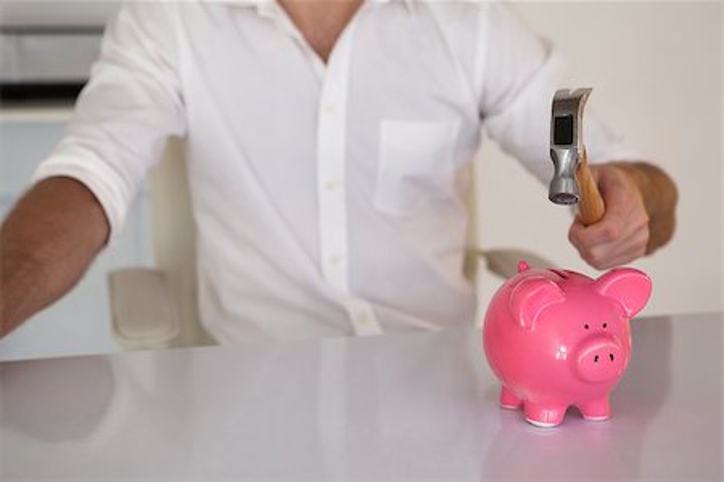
[INFO] which farther the chair backrest vs the pink piggy bank: The chair backrest
[INFO] 3D distance between the hammer at [571, 158] and the pink piggy bank at [562, 339]: 0.16 meters
[INFO] the hammer camera depth: 1.37 meters
[INFO] distance from camera to the shirt chest pocket: 2.17 meters
[INFO] distance from camera to the surface at [76, 264]: 1.81 meters
[INFO] the surface at [288, 195] vs the surface at [427, 389] closest: The surface at [427, 389]
[INFO] camera-to-surface at [361, 379] distance: 1.60 meters
[INFO] distance the shirt chest pocket at [415, 166] to the chair backrest at [177, 240]: 0.37 meters
